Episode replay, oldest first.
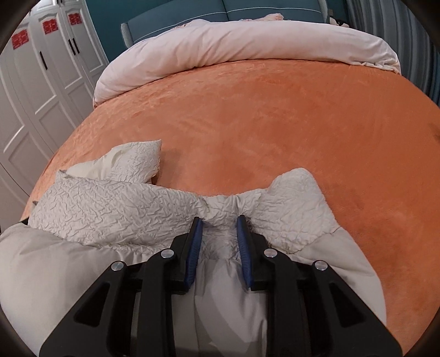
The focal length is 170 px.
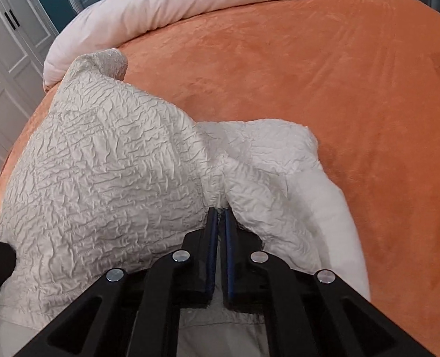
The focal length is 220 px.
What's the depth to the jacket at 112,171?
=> approximately 101 millimeters
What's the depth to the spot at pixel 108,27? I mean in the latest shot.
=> approximately 538 millimeters
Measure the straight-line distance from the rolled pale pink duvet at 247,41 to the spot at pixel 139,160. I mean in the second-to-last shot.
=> approximately 557 millimeters
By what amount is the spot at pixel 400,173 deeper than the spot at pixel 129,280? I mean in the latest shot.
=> approximately 67 millimeters
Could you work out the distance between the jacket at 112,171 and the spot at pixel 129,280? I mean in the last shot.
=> approximately 57 millimeters
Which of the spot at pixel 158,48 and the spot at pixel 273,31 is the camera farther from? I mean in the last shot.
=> the spot at pixel 158,48
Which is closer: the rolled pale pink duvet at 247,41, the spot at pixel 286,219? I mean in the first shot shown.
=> the spot at pixel 286,219
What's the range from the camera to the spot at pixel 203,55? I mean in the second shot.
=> approximately 333 millimeters
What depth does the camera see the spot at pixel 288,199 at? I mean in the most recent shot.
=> approximately 115 millimeters
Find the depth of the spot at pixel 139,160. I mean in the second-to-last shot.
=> approximately 164 millimeters
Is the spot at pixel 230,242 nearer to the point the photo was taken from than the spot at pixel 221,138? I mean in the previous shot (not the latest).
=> yep
